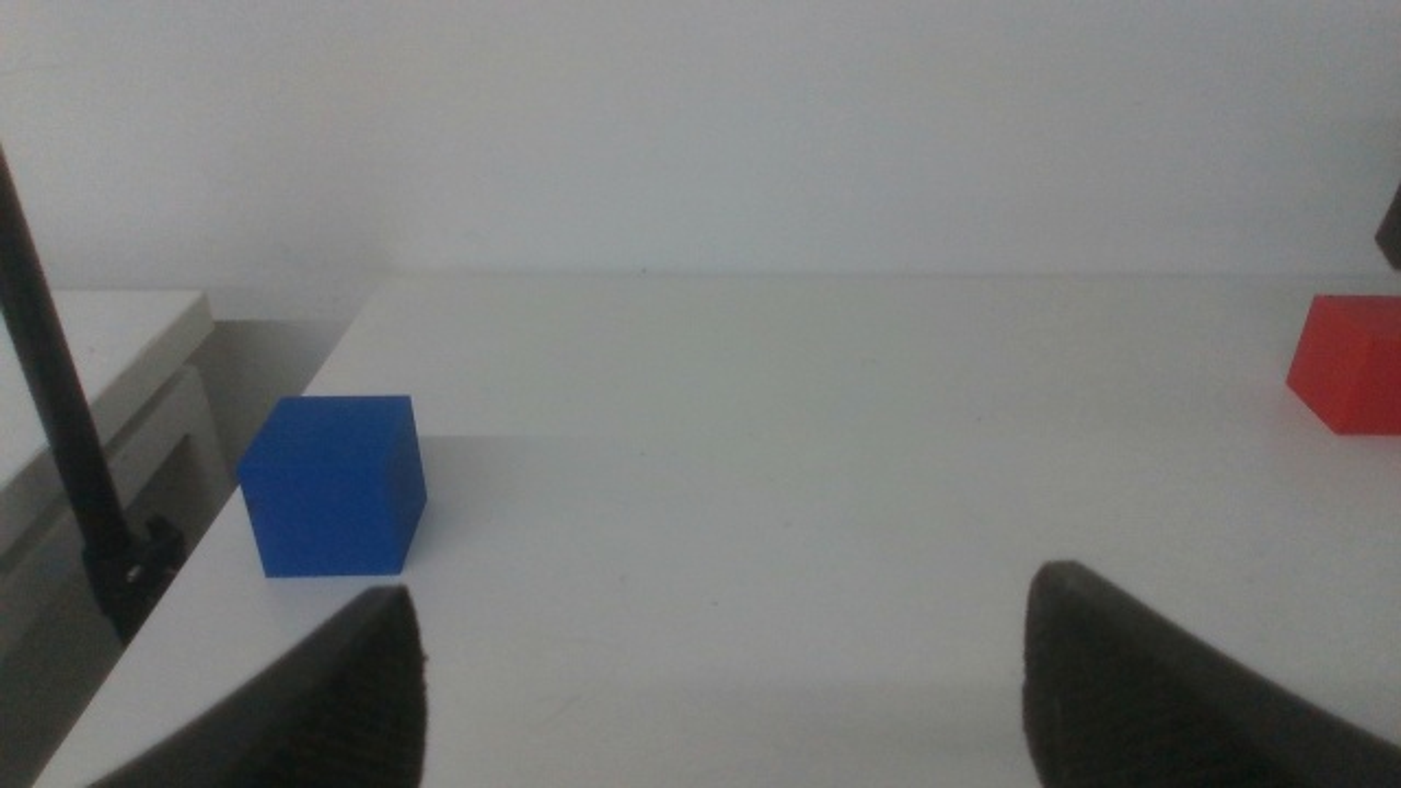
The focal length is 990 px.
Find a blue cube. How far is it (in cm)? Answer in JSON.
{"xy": [329, 467], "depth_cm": 36.0}
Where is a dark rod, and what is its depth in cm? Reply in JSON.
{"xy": [31, 318], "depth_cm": 41.9}
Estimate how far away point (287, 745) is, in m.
0.083
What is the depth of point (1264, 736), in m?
0.078
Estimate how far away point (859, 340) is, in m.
0.565
